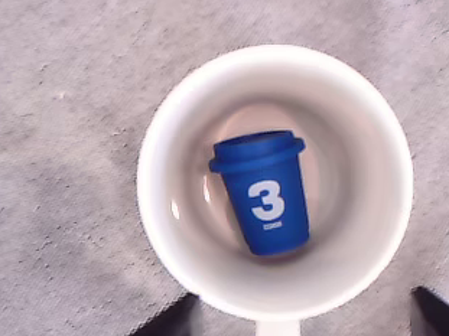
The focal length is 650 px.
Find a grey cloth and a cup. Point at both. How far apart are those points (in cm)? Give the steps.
Grey cloth: at (15, 5), depth ≈ 27.0 cm
Cup: at (267, 87), depth ≈ 22.4 cm
Gap in the image plane ≈ 11.2 cm
Depth gap = 27.0 − 22.4 = 4.6 cm
Straight-line distance = √(gap in the image plane² + depth gap²) = √(11.2² + 4.6²) = 12.1 cm
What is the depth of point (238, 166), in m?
0.22
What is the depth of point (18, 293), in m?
0.27
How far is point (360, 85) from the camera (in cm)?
20.8
